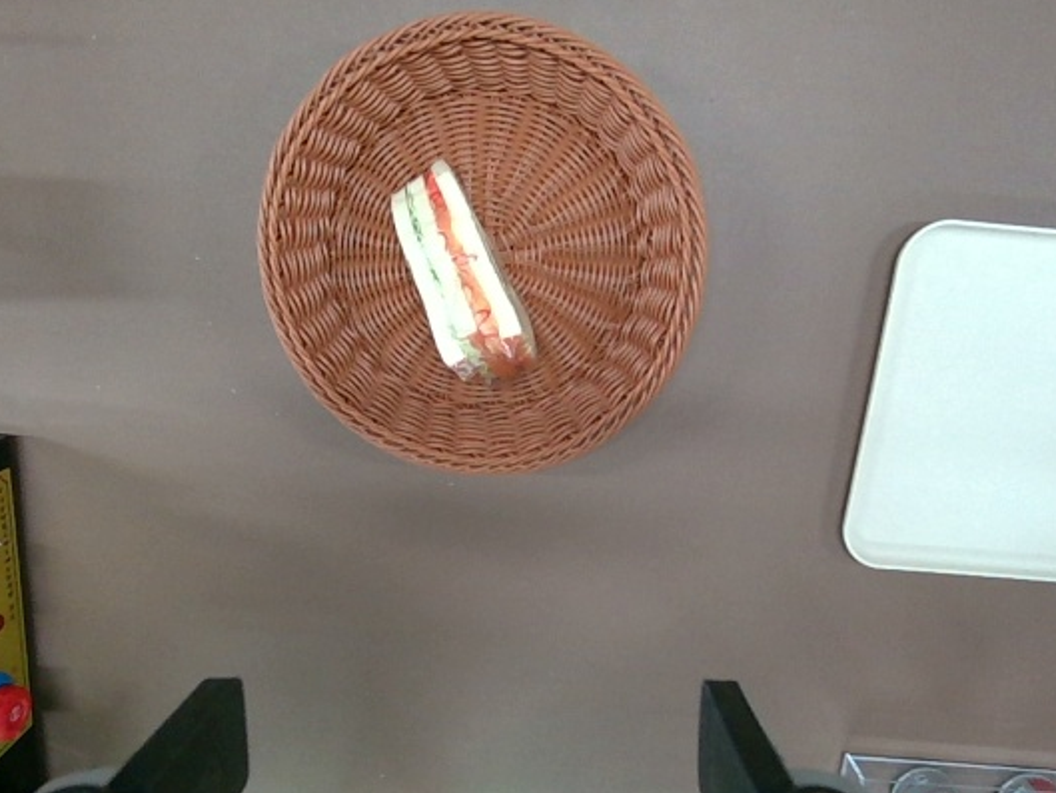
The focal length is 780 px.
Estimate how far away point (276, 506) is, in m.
0.62
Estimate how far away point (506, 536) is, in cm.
62.0
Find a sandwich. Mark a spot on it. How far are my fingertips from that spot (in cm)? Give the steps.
Where the fingertips would meet: at (478, 692), depth ≈ 16.3 cm
Sandwich: at (462, 276), depth ≈ 46.9 cm
Ahead = object depth − fingertip depth = 46.9 − 16.3 = 30.6 cm
Right of the fingertips ≈ -3.3 cm
Down from the fingertips ≈ -15.4 cm
Straight-line distance = √(ahead² + right² + down²) = √(30.6² + (-3.3)² + (-15.4)²) = 34.4 cm
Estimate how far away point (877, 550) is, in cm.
61.4
